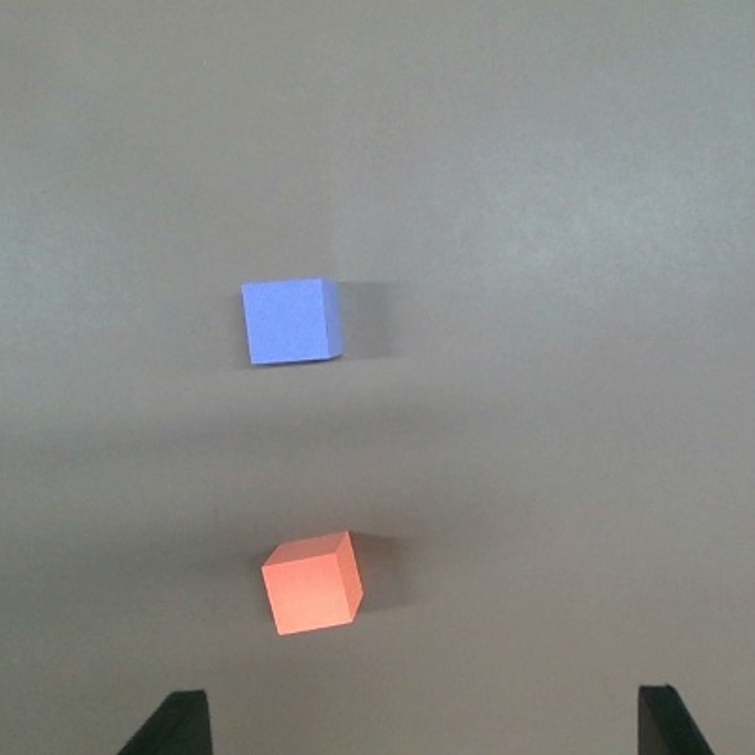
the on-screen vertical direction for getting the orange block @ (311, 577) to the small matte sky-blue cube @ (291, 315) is up
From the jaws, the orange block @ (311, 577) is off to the left as seen in the photo.
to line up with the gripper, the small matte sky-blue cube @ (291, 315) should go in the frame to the right.
